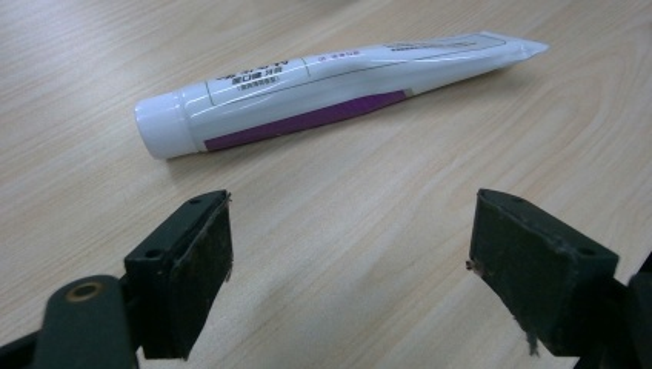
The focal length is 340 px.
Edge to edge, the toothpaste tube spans 3.1 cm.
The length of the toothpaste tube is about 18.9 cm.
